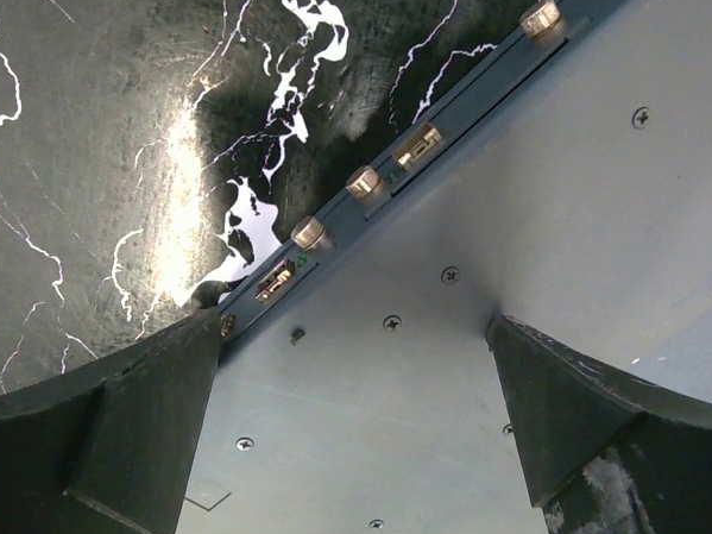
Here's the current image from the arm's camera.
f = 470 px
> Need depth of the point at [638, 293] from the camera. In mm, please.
151 mm
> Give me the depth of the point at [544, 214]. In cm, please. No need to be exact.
13 cm
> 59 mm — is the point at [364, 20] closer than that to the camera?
no
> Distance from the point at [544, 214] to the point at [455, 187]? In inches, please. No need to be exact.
1 in
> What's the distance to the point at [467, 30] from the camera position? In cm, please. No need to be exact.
15 cm
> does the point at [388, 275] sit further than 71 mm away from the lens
yes
